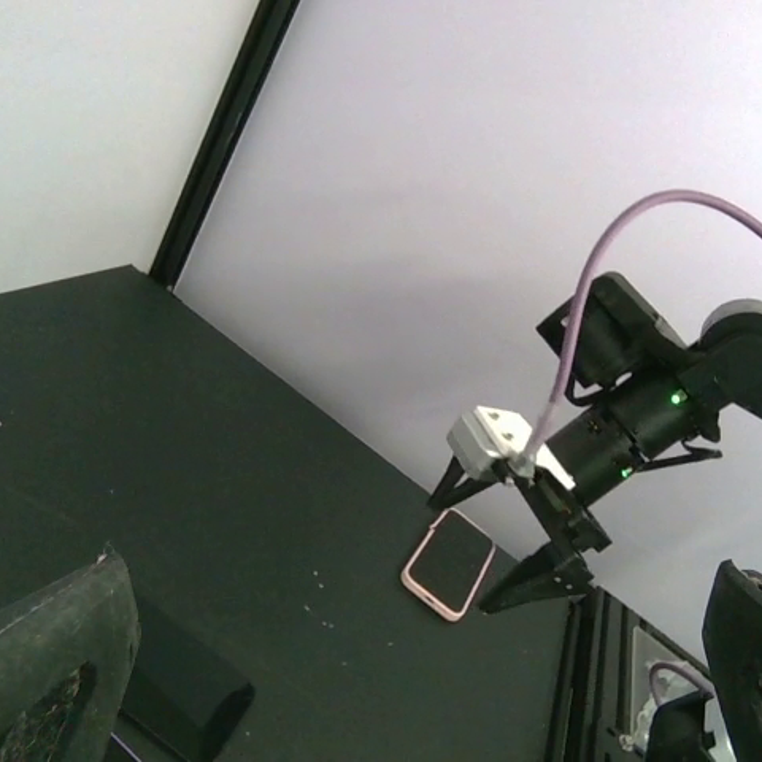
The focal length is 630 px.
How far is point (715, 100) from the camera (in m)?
0.600
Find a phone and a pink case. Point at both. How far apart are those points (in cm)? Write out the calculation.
Phone: pixel (445, 570), depth ≈ 67.5 cm
Pink case: pixel (410, 583), depth ≈ 63.7 cm
Gap in the image plane ≈ 3.7 cm
Depth gap = 67.5 − 63.7 = 3.8 cm
Straight-line distance = √(gap in the image plane² + depth gap²) = √(3.7² + 3.8²) = 5.3 cm
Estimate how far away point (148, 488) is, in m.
0.557
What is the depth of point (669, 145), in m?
0.626
